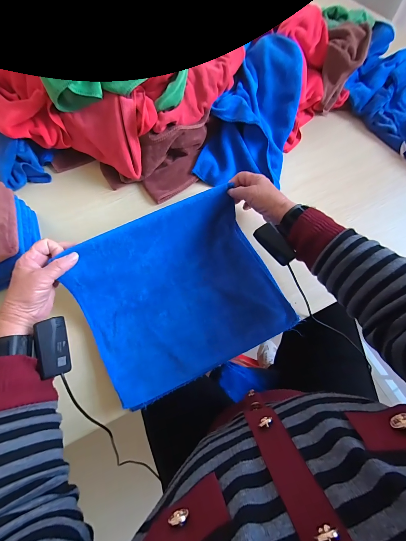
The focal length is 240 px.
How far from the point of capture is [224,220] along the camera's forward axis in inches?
17.89

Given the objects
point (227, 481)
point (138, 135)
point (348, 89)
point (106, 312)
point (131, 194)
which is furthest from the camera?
point (348, 89)

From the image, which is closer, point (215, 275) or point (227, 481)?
point (227, 481)

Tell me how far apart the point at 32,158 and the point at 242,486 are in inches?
28.31

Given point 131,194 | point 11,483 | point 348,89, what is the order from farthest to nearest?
point 348,89 → point 131,194 → point 11,483

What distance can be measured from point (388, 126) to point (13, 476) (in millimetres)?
901

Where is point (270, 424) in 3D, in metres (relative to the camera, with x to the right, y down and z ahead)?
(0.067, 0.153, 0.235)

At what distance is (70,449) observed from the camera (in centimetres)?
37.0

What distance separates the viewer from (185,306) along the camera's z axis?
41.6 cm

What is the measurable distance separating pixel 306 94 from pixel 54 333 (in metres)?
0.727

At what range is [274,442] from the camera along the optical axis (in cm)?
21.8

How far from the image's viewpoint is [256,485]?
188mm

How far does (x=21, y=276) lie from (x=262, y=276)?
36.8 centimetres

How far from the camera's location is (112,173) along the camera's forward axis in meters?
0.566

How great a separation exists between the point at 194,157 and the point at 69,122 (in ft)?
0.959

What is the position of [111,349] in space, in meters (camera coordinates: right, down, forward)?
(-0.149, 0.130, 0.389)

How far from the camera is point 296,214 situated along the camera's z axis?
1.166 feet

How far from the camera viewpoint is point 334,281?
0.321 meters

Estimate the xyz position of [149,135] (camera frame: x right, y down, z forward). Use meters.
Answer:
(-0.111, -0.280, 0.491)

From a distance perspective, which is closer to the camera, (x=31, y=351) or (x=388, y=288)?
(x=388, y=288)

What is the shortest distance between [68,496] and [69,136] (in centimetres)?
64.8

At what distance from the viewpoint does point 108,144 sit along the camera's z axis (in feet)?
1.680

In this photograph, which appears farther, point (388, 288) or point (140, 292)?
point (140, 292)
